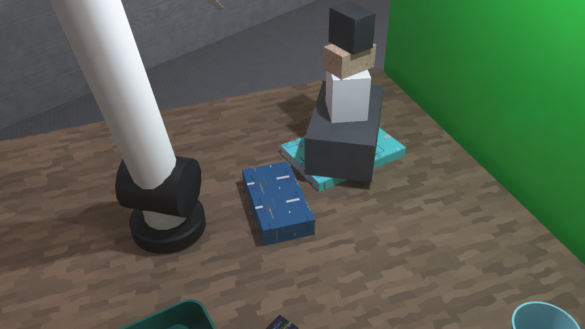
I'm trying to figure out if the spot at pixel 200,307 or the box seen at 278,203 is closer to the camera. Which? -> the spot at pixel 200,307
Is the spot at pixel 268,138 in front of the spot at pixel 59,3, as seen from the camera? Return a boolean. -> false
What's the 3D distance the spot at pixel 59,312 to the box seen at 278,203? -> about 407mm
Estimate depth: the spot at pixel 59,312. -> about 855mm
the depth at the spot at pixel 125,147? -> about 807mm
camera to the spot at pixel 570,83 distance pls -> about 884mm
